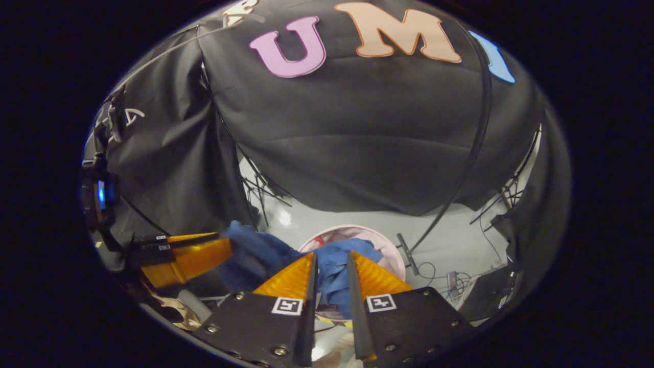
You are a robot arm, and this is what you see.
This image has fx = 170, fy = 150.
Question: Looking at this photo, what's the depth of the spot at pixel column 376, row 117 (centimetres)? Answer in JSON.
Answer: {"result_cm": 49.8}

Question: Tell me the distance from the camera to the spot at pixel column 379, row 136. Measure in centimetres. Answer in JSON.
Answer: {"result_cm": 55.0}

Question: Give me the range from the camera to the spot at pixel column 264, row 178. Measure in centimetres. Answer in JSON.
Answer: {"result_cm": 92.0}

